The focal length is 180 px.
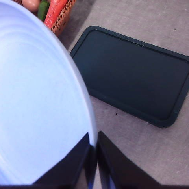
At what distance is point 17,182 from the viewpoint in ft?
0.613

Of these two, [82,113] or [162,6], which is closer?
[82,113]

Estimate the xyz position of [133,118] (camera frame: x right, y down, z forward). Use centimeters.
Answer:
(7.9, 4.7, 35.3)

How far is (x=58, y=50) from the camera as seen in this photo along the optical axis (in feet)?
0.340

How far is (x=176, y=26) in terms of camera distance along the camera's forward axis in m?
0.410

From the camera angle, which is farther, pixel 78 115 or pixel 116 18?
pixel 116 18

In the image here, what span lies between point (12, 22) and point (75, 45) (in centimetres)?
29.8

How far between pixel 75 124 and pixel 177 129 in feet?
0.861

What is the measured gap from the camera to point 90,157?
0.097 metres

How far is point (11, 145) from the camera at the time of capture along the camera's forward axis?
0.193m

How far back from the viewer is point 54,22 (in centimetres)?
39.7

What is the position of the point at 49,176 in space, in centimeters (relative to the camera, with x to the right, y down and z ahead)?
(-1.8, 3.2, 7.0)

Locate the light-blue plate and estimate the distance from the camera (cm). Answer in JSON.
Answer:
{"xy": [24, 99], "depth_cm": 16.8}

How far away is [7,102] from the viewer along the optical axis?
183mm

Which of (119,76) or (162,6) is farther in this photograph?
(162,6)

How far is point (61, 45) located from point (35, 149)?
0.366 feet

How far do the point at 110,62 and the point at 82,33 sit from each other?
4.53 inches

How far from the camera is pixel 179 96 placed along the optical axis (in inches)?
13.69
